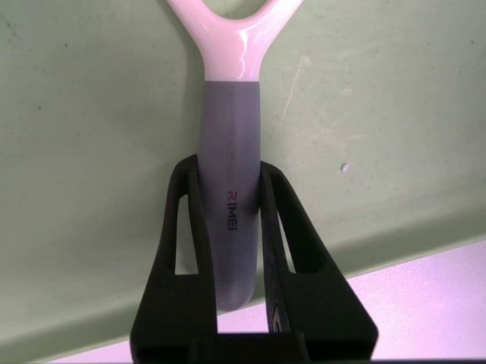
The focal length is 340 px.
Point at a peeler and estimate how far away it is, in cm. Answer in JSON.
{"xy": [229, 143], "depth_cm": 10.6}
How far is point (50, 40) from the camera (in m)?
0.108
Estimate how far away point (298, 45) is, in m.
0.112
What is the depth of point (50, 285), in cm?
14.2
